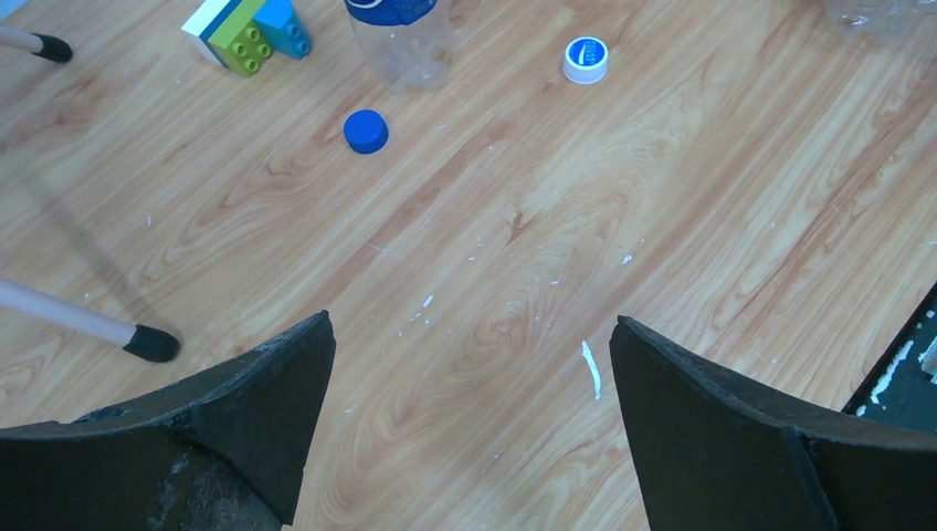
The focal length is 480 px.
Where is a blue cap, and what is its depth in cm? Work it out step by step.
Pixel: (366, 126)
Edge pixels: (356, 111), (375, 151)
Span in pixels = √((375 - 356)² + (151 - 111)²) = 44 px
Real span ≈ 3.2 cm
Distance = focal length · real span / span in pixels = 480 · 3.2 / 44 = 34.9 cm
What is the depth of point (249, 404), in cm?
9.2
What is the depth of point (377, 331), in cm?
29.6
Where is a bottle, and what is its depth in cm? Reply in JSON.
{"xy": [401, 28], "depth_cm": 29.4}
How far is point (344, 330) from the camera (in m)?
0.299
